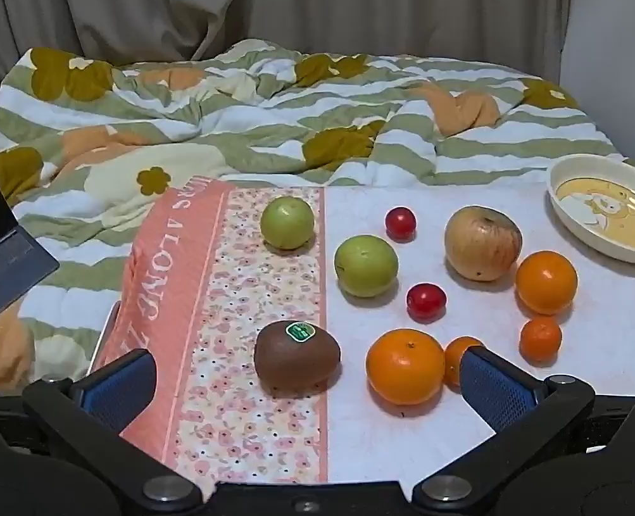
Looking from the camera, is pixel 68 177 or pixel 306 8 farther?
pixel 306 8

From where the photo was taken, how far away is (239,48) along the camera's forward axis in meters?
1.384

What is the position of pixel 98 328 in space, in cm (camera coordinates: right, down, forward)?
(-31.7, 10.5, 63.2)

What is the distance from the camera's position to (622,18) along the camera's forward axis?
995mm

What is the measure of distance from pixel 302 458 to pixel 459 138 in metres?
0.886

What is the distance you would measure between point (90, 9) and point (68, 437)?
1.563m

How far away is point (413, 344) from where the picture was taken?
1.057ft

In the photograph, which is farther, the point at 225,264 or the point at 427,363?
the point at 225,264

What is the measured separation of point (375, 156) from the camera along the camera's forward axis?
2.770 ft

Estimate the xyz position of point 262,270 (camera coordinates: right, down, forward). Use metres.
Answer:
(-0.052, 0.011, 0.445)

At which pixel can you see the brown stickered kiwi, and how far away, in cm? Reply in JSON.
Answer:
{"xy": [297, 356], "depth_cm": 32.8}

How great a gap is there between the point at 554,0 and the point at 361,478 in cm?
158.3

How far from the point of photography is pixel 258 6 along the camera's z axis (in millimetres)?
1370

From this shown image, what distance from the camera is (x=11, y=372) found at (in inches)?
23.98

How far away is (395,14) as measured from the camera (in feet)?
4.646

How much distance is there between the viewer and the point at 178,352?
1.217 ft

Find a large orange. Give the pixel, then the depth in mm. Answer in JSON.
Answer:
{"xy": [405, 366], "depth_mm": 313}

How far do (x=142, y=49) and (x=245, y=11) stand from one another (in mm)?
357

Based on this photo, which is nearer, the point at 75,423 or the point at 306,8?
the point at 75,423
